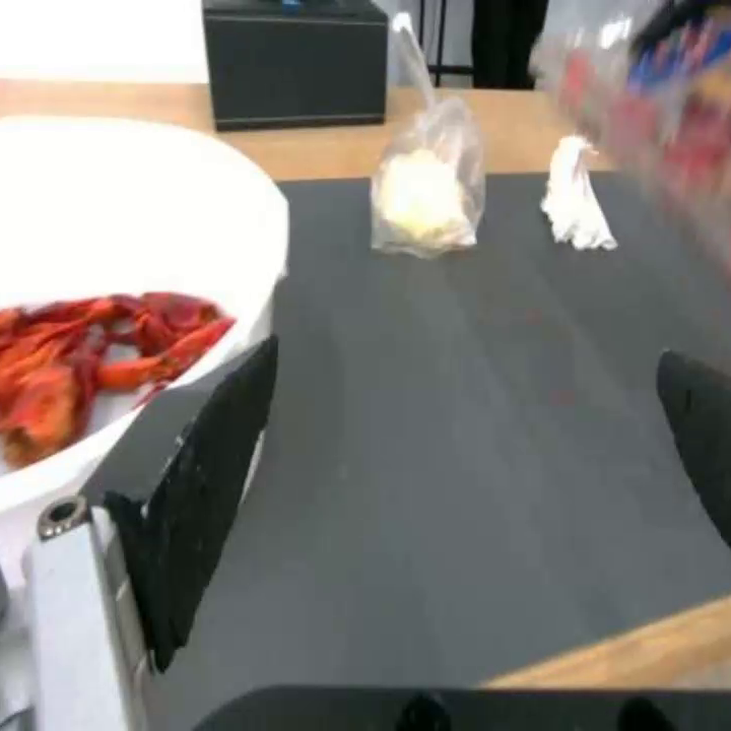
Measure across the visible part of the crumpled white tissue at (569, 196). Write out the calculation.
True span: about 5.0 cm
Endpoints: (540, 204), (593, 191)
Span in pixels = sqrt((593 - 540)^2 + (204 - 191)^2) = 55 px
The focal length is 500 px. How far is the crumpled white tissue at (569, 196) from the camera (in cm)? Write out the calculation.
Distance from the camera = focal length * true span / span in pixels = 500 * 5.0 / 55 = 45.5 cm
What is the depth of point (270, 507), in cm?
24.4
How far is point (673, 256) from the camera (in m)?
0.456
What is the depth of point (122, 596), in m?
0.073
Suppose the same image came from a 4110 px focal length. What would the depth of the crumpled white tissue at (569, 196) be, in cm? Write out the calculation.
Distance from the camera = focal length * true span / span in pixels = 4110 * 5.0 / 55 = 373.6 cm
